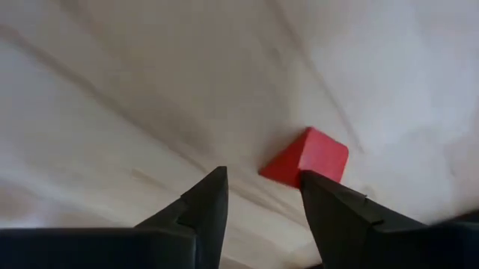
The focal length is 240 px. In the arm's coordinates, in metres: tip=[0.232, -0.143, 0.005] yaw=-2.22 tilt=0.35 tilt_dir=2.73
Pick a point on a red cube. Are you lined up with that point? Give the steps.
Red cube: pixel (310, 159)
Spot straight below the gripper: (262, 156)
Error right in the image ≈ 0.019 m
Error up in the image ≈ 0.006 m
Image right, in the arm's axes = (cos(yaw), sin(yaw)) = (cos(-2.22), sin(-2.22)) = (-0.605, -0.797)
Image up, in the arm's axes = (-sin(yaw), cos(yaw)) = (0.797, -0.605)
Move = error right × image right + error up × image up = 0.019 × (-0.605, -0.797) + 0.006 × (0.797, -0.605) = (-0.007, -0.019) m
New position = tip + move = (0.232, -0.143) + (-0.007, -0.019) = (0.225, -0.162) m
Length of the move = √((-0.007)² + (-0.019)²) = 0.02025 m
Lined up (within 0.02 m)? 0.02025 ≥ 0.02, so no
